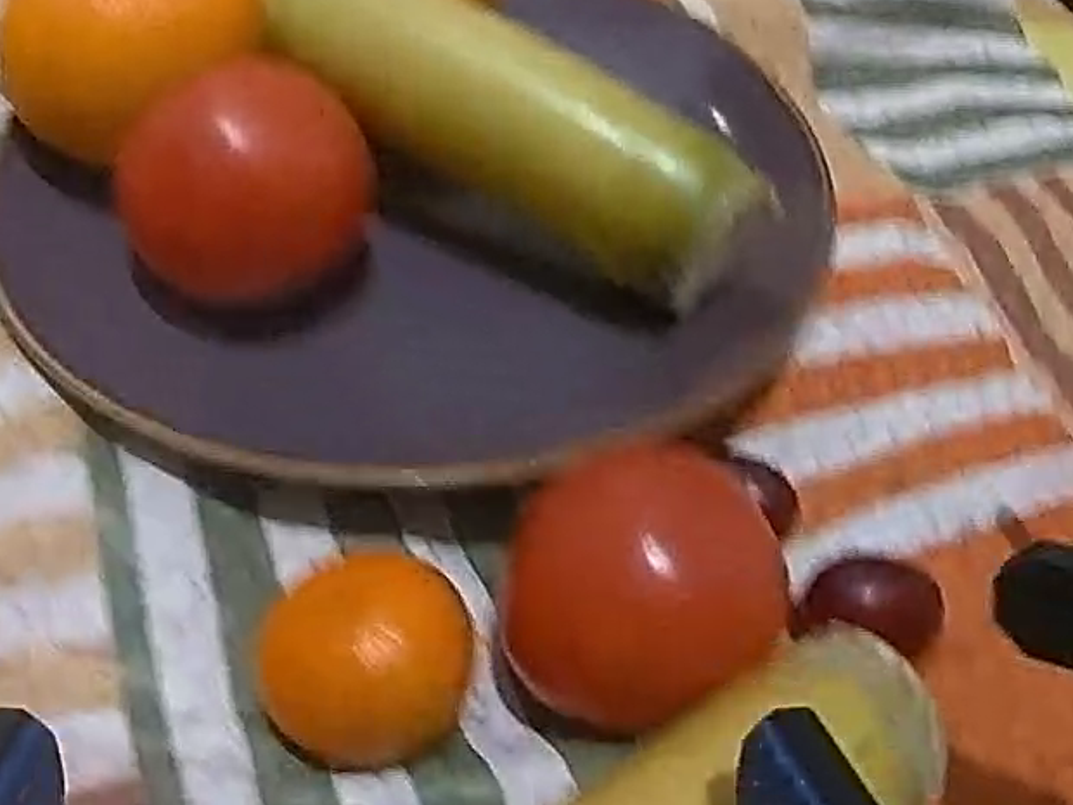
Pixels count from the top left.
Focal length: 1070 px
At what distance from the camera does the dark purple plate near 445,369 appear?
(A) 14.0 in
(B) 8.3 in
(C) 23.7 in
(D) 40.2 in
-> (B)
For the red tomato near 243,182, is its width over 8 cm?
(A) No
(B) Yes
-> (A)
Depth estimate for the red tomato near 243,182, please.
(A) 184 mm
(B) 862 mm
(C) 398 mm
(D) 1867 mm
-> (A)
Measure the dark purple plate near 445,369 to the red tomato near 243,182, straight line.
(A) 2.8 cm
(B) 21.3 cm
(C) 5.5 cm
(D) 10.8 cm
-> (C)
